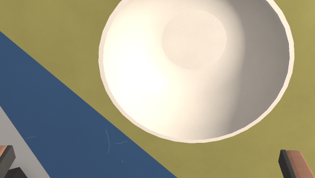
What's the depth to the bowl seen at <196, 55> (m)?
0.273 m.
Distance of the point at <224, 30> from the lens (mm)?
Close to 261 mm.
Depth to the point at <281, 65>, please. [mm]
It's 238 mm away.
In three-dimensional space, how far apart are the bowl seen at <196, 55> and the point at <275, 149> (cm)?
Estimated: 12.2 cm.
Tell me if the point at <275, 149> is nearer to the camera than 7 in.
nope
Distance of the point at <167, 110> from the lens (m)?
About 0.276 m.
